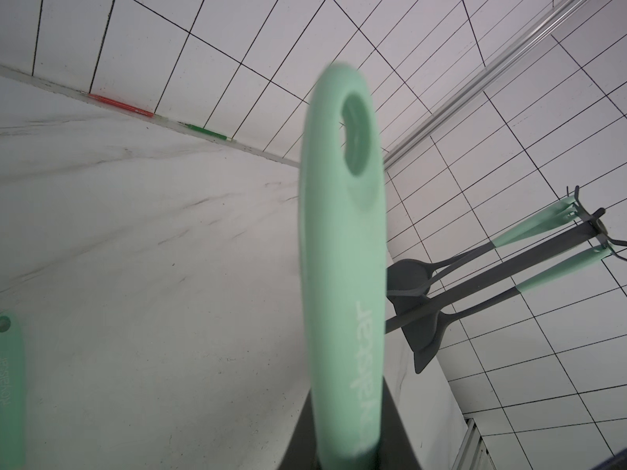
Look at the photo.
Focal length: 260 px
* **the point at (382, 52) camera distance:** 51.2 centimeters
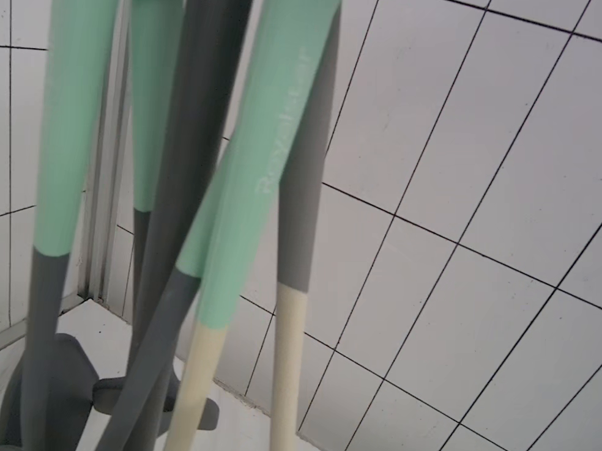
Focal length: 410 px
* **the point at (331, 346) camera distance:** 47.6 centimeters
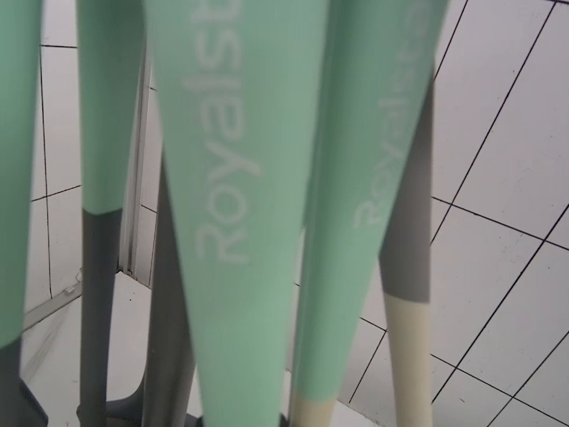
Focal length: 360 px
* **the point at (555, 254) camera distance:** 36.2 centimeters
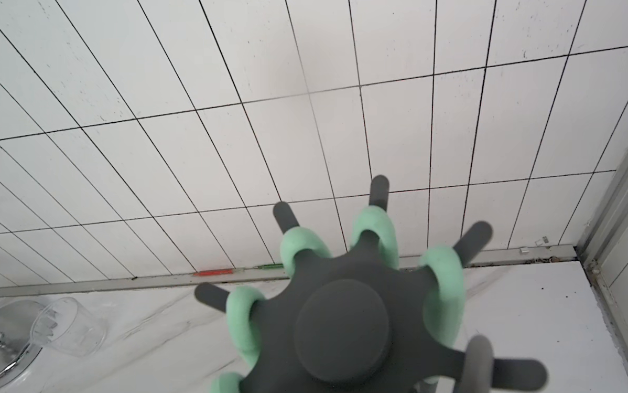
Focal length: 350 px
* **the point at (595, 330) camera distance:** 42.7 centimeters
